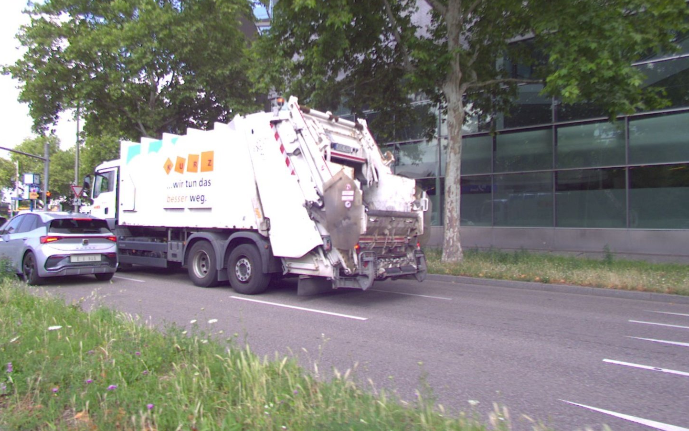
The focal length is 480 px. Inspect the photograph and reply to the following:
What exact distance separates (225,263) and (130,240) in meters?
2.45

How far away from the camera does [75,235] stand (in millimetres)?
8205

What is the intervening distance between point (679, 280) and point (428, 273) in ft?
23.7

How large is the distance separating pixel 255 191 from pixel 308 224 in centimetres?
135

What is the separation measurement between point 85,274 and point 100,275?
242 mm

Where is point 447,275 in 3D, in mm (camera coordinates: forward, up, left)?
(6958, -819, -1442)

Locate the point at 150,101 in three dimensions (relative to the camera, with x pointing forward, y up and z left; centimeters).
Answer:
(2454, 597, 1039)

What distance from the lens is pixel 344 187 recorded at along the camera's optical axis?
25.1 ft

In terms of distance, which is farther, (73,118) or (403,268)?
(73,118)

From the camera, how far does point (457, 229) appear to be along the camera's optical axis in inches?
262

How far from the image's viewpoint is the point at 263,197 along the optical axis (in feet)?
28.8

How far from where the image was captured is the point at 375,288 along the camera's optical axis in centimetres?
855

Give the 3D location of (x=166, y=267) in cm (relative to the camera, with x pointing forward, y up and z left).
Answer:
(920, -101, 354)

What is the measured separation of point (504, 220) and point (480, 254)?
0.75 meters

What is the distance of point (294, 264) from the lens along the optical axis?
8332 millimetres

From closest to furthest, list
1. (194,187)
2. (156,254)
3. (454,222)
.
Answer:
1. (454,222)
2. (156,254)
3. (194,187)

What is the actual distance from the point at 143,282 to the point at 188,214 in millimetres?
2182

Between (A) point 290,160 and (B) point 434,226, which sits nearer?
(B) point 434,226

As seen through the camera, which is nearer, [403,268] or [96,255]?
[403,268]

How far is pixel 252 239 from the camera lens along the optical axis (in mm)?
10972

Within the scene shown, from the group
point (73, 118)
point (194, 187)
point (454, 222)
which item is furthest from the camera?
point (73, 118)

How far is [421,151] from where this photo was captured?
7020 mm

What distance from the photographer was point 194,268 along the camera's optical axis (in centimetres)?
998
